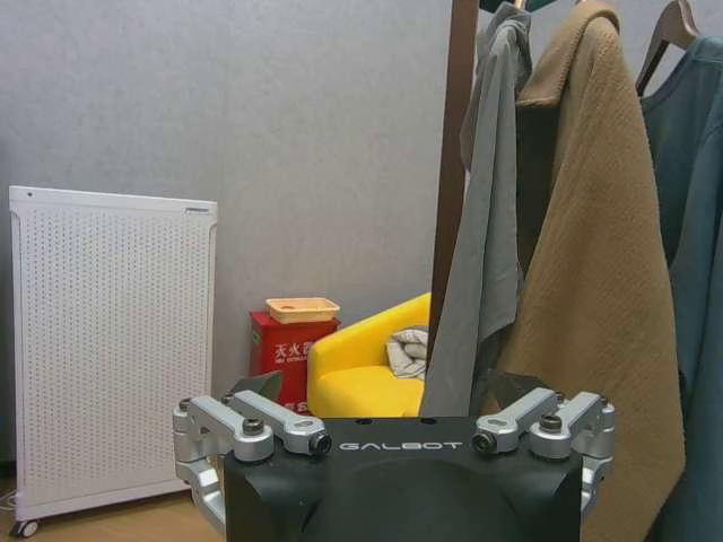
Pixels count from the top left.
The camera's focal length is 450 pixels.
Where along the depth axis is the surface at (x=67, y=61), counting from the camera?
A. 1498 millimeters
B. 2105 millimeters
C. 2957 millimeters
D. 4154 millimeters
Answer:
A. 1498 millimeters
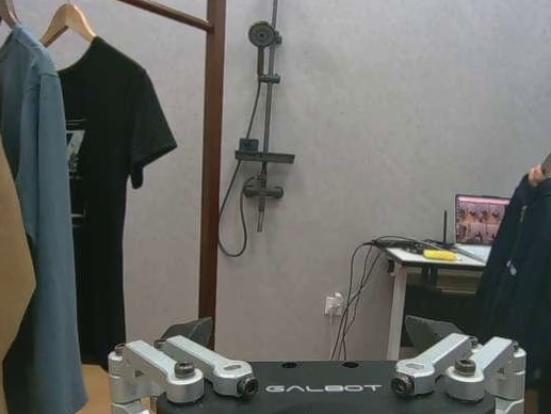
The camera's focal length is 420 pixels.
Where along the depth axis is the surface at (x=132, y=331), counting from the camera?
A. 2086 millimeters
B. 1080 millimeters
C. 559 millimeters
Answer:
A. 2086 millimeters
